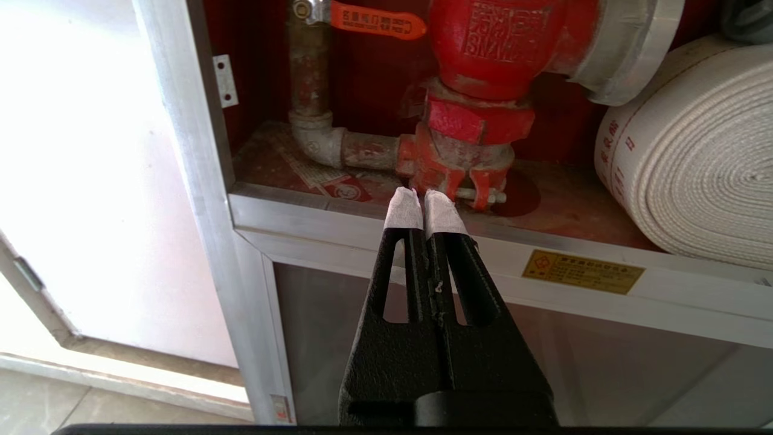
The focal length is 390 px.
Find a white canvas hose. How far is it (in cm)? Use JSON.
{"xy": [683, 141], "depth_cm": 29.2}
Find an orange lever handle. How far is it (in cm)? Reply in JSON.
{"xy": [355, 19], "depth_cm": 28.3}
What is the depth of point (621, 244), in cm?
34.0
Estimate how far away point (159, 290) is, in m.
0.840
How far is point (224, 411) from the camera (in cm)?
108.7
